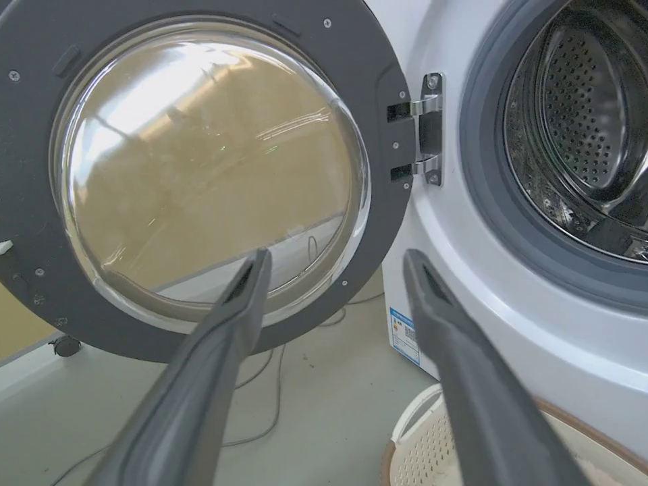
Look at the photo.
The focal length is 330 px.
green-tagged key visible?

nope

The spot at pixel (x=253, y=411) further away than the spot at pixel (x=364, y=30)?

yep

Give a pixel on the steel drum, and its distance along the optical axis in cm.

(x=609, y=121), 55.1 cm

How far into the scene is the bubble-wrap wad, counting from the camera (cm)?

bubble-wrap wad not found

